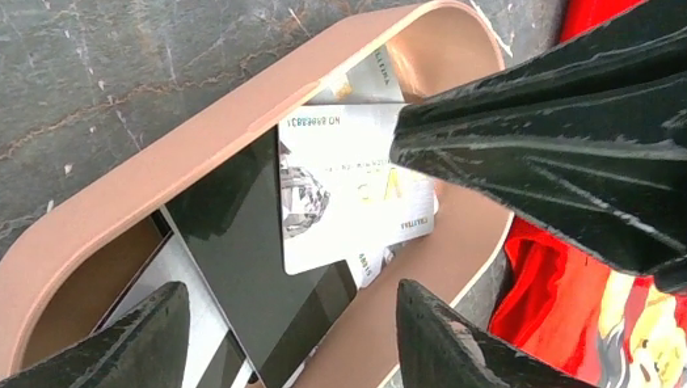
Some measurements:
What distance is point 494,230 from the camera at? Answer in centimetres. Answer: around 22.9 cm
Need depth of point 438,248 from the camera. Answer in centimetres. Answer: around 23.1 cm
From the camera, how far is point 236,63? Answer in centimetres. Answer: around 18.1 cm
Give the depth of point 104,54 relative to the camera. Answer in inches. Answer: around 5.9 in
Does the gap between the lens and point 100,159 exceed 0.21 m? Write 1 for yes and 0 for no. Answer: 0
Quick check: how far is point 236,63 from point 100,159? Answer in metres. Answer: around 0.054 m
